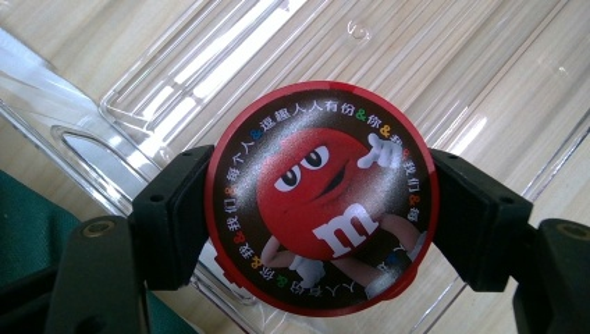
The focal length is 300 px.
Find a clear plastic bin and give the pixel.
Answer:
(174,77)

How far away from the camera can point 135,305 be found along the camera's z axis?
0.159 feet

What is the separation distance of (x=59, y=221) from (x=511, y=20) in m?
0.255

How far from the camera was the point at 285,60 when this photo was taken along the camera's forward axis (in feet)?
0.543

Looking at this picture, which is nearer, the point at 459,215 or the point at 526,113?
the point at 459,215

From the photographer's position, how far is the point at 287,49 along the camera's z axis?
16.6 centimetres

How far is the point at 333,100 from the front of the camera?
71 mm

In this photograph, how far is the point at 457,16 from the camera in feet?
0.568

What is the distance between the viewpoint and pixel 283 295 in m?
0.070

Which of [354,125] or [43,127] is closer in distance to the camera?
[354,125]

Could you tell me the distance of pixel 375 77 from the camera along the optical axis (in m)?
0.168

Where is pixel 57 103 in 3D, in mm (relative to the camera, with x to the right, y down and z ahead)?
(-123, -33, 155)

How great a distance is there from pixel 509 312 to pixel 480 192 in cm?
14.0

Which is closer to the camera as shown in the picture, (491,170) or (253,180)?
(253,180)

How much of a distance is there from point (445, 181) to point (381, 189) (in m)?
0.025

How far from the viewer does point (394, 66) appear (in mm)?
169

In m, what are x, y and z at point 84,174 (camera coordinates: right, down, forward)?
(-0.108, 0.004, 0.154)

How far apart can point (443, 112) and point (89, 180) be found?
193 millimetres
